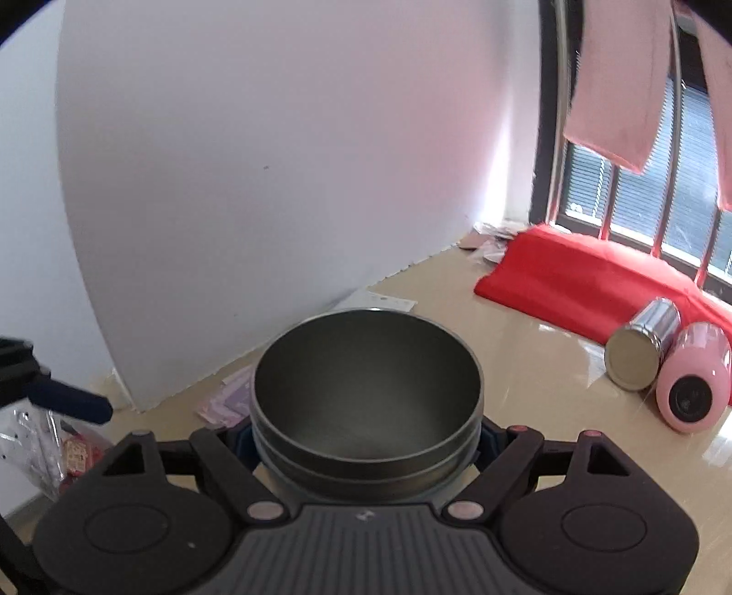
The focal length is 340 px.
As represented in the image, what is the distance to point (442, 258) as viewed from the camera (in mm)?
531

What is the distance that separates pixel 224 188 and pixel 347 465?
234 mm

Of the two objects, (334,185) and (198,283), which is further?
(334,185)

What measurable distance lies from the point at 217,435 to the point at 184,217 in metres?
0.187

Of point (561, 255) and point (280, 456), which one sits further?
point (561, 255)

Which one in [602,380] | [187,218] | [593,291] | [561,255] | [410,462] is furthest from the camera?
[561,255]

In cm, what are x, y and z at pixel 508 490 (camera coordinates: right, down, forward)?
(3.0, 3.5, 6.3)

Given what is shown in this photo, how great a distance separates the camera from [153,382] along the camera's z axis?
9.29 inches

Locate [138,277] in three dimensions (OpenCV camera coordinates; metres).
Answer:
(-0.164, -0.037, 0.201)

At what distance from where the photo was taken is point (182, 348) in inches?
9.89

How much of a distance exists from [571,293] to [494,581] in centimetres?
46.0

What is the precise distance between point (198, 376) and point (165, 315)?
6.8 centimetres

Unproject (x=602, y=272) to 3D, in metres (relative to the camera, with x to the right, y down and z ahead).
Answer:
(0.351, -0.084, 0.417)

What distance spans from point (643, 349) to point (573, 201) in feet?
2.046

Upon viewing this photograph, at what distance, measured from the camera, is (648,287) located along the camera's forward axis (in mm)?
379

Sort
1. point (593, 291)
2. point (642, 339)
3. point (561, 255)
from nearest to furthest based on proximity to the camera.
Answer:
1. point (642, 339)
2. point (593, 291)
3. point (561, 255)

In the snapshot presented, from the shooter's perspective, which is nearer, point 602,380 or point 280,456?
point 280,456

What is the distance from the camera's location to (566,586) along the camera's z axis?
33 millimetres

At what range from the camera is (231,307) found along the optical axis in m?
0.280

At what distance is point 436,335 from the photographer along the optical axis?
12.2 cm

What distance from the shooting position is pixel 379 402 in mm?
140

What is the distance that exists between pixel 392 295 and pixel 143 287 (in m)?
0.284

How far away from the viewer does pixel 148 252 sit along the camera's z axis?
201mm
